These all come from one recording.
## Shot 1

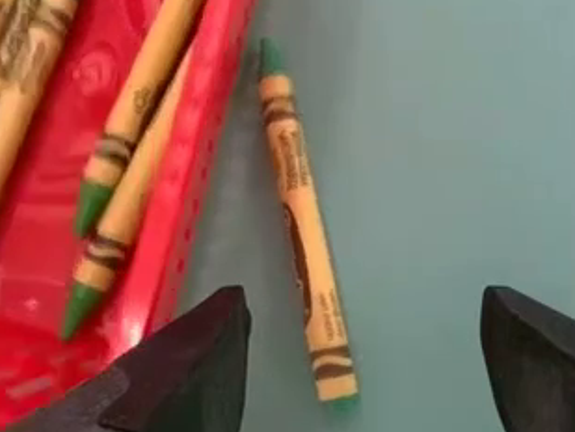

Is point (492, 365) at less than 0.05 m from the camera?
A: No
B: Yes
A
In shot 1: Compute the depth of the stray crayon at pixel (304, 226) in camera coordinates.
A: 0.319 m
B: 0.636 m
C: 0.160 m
C
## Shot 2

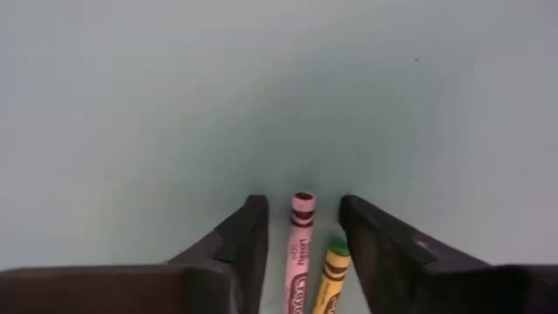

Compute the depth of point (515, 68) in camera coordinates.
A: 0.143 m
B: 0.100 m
B
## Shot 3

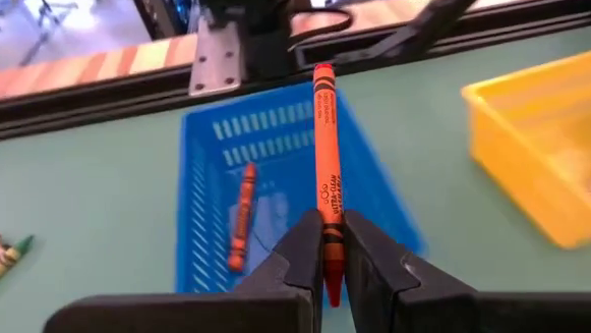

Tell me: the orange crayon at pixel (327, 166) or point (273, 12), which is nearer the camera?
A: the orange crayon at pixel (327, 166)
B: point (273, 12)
A
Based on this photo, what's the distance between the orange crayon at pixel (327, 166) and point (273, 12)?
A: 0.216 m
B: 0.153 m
A
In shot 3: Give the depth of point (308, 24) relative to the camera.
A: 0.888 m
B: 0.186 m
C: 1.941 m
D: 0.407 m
D
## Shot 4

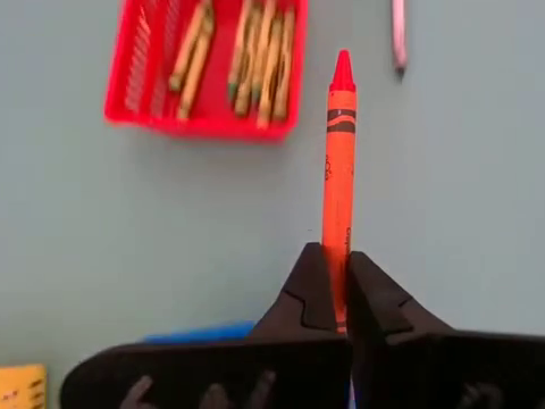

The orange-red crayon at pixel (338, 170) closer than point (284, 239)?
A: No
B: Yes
B
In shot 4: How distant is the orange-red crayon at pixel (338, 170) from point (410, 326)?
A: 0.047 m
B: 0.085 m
A
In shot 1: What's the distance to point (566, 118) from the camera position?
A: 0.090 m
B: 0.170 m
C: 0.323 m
B
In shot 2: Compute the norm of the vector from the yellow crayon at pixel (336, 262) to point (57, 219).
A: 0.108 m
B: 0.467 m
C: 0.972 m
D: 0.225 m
A
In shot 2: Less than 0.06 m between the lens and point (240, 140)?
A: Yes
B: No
B
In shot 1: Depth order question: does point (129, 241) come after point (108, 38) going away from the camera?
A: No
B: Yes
A
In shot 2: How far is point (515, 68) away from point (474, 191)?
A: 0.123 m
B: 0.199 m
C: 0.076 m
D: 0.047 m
D
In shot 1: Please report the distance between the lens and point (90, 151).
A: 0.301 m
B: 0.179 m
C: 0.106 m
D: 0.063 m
B
